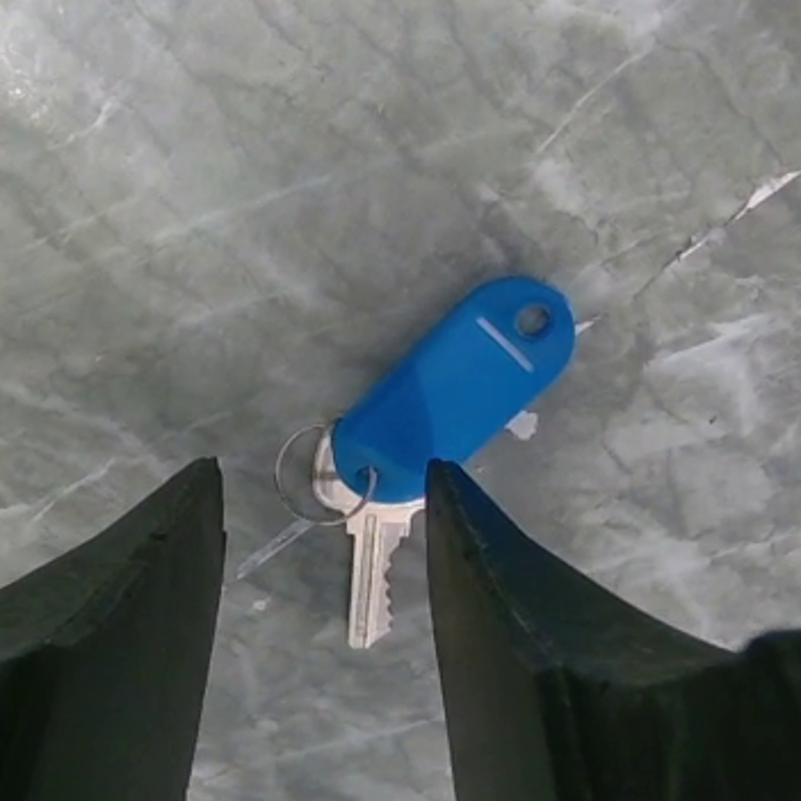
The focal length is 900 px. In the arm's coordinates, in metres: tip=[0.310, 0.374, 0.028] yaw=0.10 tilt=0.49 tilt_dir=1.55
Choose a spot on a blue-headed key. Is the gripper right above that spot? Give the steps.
Blue-headed key: at (500, 350)
Spot straight below the gripper: (319, 447)
Error right in the image: about 0.030 m
Error up in the image: about 0.019 m
Image right, in the arm's axes = (cos(yaw), sin(yaw)) = (cos(0.10), sin(0.10)) = (0.995, 0.100)
Image up, in the arm's axes = (-sin(yaw), cos(yaw)) = (-0.100, 0.995)
Move = error right * image right + error up * image up = 0.030 * (0.995, 0.100) + 0.019 * (-0.100, 0.995) = (0.028, 0.022) m
Goal = tip + move = (0.310, 0.374) + (0.028, 0.022) = (0.338, 0.396) m
Distance to move = sqrt(0.028^2 + 0.022^2) = 0.036 m
Lined up (within 0.02 m)? 0.036 >= 0.02, so no
